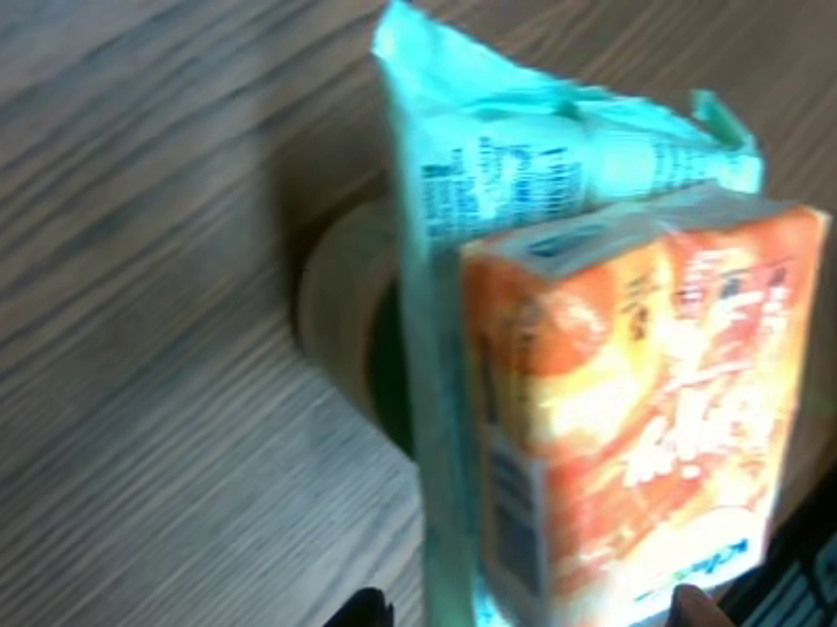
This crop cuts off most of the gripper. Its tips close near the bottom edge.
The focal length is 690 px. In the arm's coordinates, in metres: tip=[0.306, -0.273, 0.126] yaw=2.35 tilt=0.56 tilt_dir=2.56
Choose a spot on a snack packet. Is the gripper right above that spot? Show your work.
Snack packet: at (619, 423)
Going straight down, the gripper lands at: (274, 359)
Gap right in the image ≈ 0.022 m
Gap up in the image ≈ 0.023 m (measured in the arm's xy plane; from this camera angle, the point appears below the landing spot)
Image right, in the arm's axes = (cos(yaw), sin(yaw)) = (cos(2.35), sin(2.35)) = (-0.703, 0.711)
Image up, in the arm's axes = (-sin(yaw), cos(yaw)) = (-0.711, -0.703)
Move = gap right × image right + gap up × image up = 0.022 × (-0.703, 0.711) + 0.023 × (-0.711, -0.703) = (-0.032, -0.001) m
Target = tip + move = (0.306, -0.273) + (-0.032, -0.001) = (0.274, -0.274) m
Length of the move = √((-0.032)² + (-0.001)²) = 0.032 m
Lined up (within 0.02 m)? 0.032 ≥ 0.02, so no
